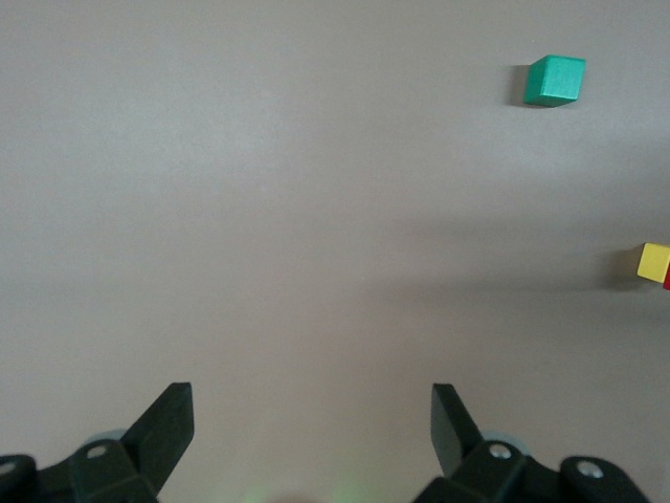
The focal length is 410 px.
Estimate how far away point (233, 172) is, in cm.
57.3
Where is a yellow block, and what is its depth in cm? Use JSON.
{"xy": [654, 261], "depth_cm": 57.8}
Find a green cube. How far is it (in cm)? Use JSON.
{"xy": [555, 75], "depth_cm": 50.2}
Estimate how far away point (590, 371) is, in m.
0.63
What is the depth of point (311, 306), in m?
0.61
